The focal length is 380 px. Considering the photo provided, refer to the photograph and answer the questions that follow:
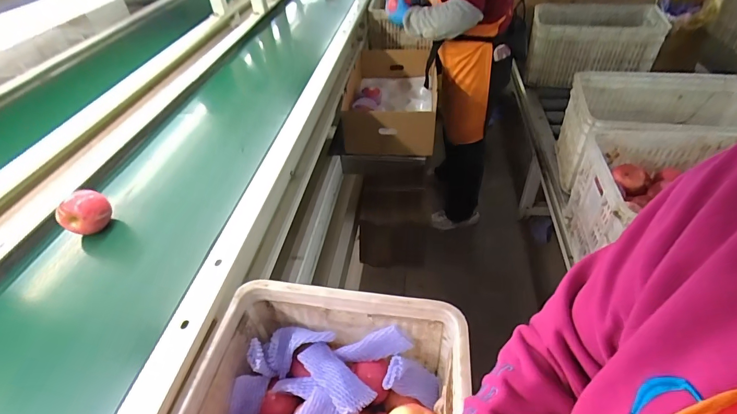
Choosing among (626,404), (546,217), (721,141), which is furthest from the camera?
(546,217)

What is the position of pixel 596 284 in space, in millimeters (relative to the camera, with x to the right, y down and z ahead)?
(177, 60, 293)

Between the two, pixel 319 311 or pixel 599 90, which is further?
pixel 599 90

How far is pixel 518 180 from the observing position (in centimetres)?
180.7

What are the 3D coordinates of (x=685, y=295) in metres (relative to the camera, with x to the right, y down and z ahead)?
(0.160, 0.045, 0.191)

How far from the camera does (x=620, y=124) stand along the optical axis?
1.020m

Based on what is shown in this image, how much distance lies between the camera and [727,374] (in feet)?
0.575

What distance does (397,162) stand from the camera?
1.247 m

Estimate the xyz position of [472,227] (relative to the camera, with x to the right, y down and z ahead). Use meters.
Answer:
(0.475, 0.092, 1.722)

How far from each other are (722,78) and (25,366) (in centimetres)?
203.0

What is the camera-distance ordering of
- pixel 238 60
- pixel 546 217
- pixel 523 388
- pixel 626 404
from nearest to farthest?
pixel 626 404 < pixel 523 388 < pixel 546 217 < pixel 238 60

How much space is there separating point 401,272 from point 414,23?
39.02 inches

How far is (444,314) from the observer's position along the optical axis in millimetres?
548

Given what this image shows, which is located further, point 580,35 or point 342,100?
point 580,35

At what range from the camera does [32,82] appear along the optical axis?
1.317 meters

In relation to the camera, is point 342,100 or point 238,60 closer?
point 342,100

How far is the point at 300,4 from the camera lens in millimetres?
2437

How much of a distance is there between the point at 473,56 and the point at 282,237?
0.837 m

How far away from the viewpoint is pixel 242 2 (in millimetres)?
1885

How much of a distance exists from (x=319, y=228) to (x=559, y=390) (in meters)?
0.814

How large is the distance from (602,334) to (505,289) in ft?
4.964

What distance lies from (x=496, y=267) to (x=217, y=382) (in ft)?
4.653

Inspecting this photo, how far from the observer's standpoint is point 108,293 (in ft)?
2.685
